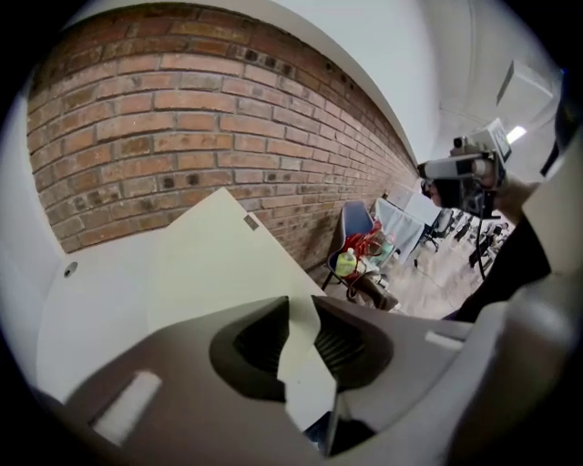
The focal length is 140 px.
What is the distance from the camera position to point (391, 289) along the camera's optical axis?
125.6cm

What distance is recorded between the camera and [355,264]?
2.424 feet

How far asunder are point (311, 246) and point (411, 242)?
1.093 metres

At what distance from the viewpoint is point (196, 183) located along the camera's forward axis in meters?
0.375

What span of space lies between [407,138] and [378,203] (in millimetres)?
740

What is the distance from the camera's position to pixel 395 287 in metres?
1.293

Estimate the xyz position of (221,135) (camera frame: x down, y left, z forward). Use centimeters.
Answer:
(-29.6, 21.6, 34.2)

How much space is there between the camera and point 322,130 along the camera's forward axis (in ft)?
1.774

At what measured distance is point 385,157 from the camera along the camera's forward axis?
3.466ft

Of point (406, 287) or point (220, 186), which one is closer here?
point (220, 186)

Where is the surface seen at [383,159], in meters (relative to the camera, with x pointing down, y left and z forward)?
(-0.676, -0.857, 1.059)

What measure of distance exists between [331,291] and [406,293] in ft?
3.234

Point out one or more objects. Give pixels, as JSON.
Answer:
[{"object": "folder", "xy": [219, 256]}]

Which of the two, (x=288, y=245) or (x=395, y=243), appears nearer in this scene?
(x=288, y=245)

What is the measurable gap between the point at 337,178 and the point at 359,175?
0.279 meters

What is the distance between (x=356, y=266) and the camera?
0.754m

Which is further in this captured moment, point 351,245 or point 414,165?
point 414,165

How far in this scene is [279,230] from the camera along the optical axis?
2.455 feet
